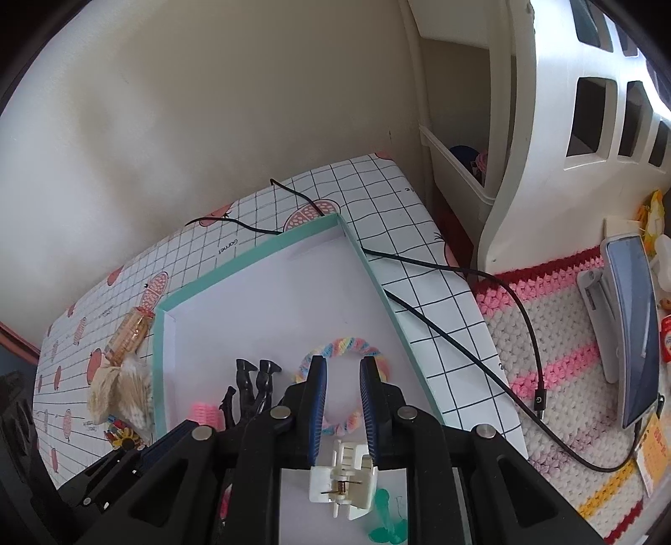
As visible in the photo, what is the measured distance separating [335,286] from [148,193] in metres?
0.420

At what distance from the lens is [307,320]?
8.41 inches

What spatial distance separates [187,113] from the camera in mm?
268

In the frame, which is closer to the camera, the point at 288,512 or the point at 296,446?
the point at 296,446

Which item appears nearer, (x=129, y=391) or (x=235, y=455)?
(x=235, y=455)

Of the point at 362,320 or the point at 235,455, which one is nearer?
the point at 235,455

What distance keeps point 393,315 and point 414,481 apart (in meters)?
0.125

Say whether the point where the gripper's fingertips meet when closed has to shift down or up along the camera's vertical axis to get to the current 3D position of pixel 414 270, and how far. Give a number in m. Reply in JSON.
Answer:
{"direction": "up", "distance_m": 0.058}

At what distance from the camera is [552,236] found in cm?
15.9

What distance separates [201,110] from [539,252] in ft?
1.512

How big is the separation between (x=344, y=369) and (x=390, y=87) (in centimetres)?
38.8

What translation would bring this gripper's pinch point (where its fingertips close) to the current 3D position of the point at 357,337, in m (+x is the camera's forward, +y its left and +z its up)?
(0.066, -0.013, 0.004)

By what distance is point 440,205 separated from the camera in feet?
1.448

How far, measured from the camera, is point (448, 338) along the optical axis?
176 millimetres

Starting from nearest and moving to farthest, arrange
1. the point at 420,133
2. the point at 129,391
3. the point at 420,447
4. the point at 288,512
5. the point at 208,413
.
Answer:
the point at 420,447 → the point at 288,512 → the point at 208,413 → the point at 129,391 → the point at 420,133

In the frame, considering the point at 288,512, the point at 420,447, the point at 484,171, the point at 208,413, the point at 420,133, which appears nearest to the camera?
the point at 420,447

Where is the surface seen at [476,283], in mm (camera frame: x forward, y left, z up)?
(192, -114, 10)

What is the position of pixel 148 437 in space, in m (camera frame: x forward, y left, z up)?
(0.187, 0.204, -0.152)

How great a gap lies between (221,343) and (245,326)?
3.2 cm

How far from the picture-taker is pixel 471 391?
15.6 centimetres

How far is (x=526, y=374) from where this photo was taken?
15.5cm

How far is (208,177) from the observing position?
374 millimetres

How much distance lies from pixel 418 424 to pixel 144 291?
16.25 inches

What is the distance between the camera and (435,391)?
0.164 meters

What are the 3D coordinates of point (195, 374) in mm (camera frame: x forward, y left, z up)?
(217, 141, -77)

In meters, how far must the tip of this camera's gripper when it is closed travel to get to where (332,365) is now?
0.063

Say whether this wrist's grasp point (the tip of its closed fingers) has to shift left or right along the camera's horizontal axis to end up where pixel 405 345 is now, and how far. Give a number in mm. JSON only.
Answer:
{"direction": "right", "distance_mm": 42}
